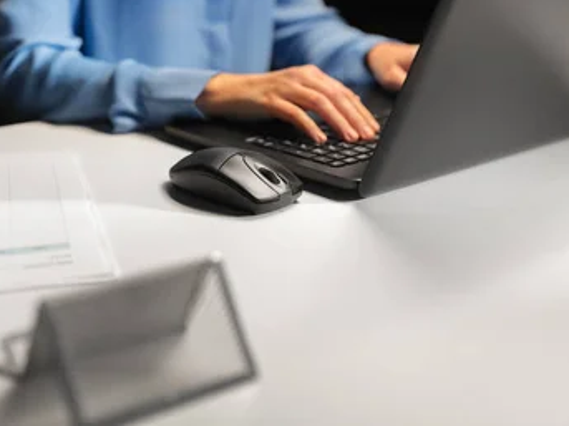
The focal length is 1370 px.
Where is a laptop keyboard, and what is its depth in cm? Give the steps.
Pixel: (319, 151)
Endpoints: (246, 141), (374, 151)
Size in pixels = √((374 - 246)² + (151 - 141)²) = 128 px
Real size ≈ 11.8 cm
Depth = focal length × real size / size in pixels = 1370 × 11.8 / 128 = 126.3 cm
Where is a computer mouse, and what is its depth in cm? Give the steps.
Pixel: (238, 179)
Endpoints: (170, 169), (302, 191)
Size in pixels = √((302 - 170)² + (191 - 169)²) = 134 px
Real size ≈ 11.2 cm
Depth = focal length × real size / size in pixels = 1370 × 11.2 / 134 = 114.5 cm
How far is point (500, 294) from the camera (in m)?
1.008
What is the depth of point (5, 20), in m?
1.526
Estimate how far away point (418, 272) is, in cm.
103.6
